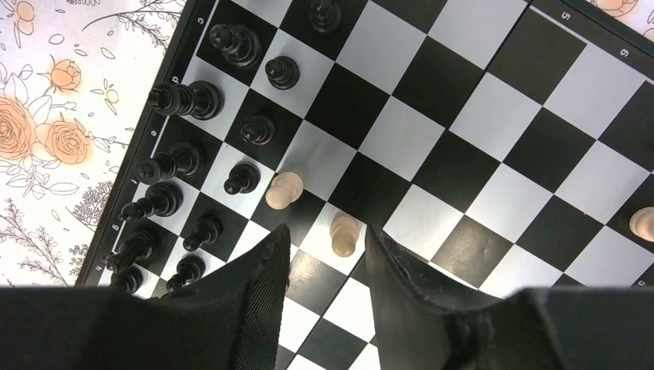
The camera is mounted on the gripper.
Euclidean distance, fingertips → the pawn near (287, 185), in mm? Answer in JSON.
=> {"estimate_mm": 32}
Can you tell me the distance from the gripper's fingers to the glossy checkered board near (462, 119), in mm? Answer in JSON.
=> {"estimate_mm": 85}
